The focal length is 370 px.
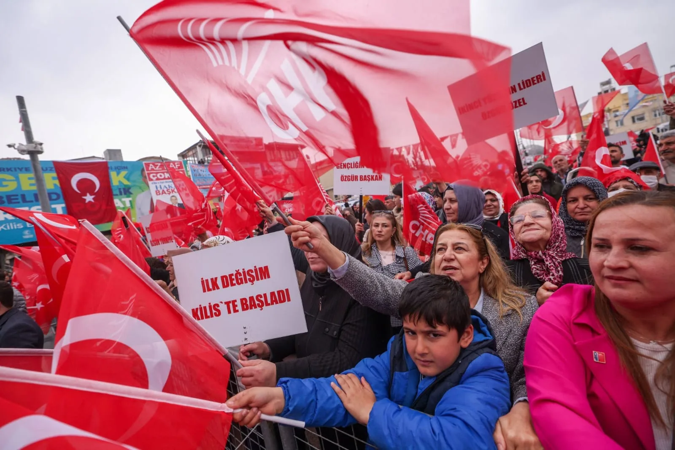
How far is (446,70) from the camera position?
2.59 meters

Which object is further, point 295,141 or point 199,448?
point 295,141

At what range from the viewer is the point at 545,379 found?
1.31m

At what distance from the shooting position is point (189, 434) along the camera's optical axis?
1.24m

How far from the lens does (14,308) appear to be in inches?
143

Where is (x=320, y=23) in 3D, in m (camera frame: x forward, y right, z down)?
(2.44, -0.11, -1.33)

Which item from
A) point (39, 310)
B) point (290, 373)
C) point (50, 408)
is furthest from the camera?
point (39, 310)

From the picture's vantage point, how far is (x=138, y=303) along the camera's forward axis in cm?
140

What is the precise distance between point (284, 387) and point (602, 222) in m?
1.39

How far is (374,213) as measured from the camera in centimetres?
463

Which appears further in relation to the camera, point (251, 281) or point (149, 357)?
point (251, 281)

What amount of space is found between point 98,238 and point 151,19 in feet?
5.17

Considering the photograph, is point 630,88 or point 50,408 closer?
point 50,408

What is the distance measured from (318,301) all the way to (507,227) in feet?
10.1

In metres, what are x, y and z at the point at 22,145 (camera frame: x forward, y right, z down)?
(6.62, -5.64, -1.42)

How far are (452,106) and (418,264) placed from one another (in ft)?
6.68

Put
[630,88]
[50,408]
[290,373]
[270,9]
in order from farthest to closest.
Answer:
[630,88], [270,9], [290,373], [50,408]

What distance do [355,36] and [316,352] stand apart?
2064 mm

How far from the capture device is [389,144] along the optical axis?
8.80 ft

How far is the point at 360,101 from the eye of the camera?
2611mm

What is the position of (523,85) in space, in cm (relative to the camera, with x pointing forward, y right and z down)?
(335, 169, -126)

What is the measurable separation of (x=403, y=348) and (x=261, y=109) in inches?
67.9

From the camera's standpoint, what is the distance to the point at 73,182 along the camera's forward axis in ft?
30.0
